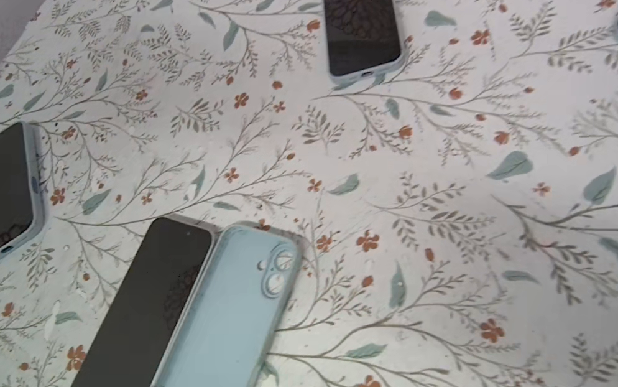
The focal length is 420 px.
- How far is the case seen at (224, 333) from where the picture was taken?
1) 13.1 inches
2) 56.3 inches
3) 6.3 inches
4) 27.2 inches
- 1
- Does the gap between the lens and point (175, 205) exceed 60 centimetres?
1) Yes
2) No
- 2
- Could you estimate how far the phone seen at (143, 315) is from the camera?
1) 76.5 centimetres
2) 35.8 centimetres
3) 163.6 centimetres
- 2
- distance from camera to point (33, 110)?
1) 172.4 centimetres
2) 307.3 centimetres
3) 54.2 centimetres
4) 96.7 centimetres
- 3
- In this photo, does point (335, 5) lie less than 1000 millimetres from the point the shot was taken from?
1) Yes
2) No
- 1
